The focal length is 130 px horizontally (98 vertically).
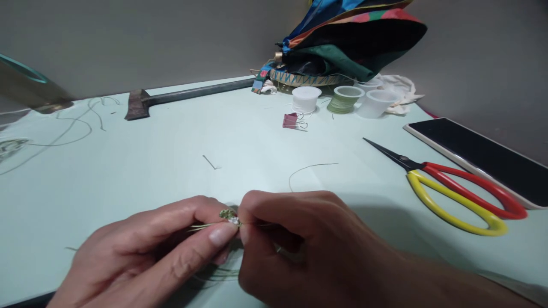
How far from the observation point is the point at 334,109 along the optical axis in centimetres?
24.8

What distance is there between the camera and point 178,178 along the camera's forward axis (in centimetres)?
17.9

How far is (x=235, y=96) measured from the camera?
30.6cm

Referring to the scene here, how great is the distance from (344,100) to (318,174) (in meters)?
0.179

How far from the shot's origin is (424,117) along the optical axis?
241 mm

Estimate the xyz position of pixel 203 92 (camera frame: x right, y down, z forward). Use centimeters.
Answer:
(-14.6, -18.4, 30.7)

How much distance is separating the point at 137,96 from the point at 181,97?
0.282 ft

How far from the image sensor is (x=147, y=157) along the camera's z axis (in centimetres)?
20.2

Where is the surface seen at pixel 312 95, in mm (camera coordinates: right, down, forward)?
(75, -131, 226)

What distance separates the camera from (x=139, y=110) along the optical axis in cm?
27.1

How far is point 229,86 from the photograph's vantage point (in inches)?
12.46

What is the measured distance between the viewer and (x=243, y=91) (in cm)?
31.7

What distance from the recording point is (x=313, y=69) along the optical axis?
24.2cm

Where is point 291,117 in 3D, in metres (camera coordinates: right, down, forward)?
(0.037, -0.074, 0.210)
